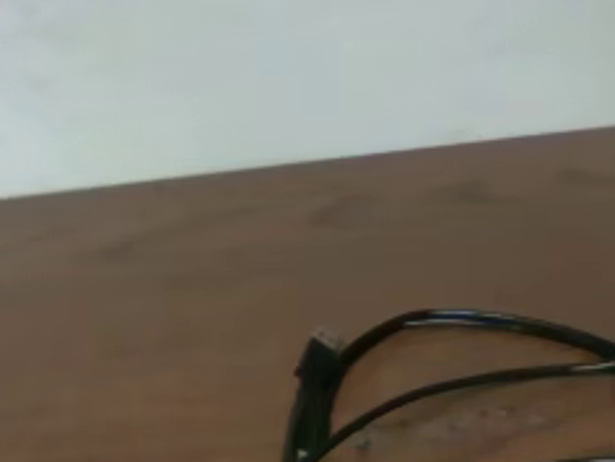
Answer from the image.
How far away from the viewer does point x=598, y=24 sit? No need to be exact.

574mm

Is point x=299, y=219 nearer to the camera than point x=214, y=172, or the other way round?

point x=299, y=219

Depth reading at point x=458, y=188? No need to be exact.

551mm

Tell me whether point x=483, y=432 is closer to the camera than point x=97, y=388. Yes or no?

yes

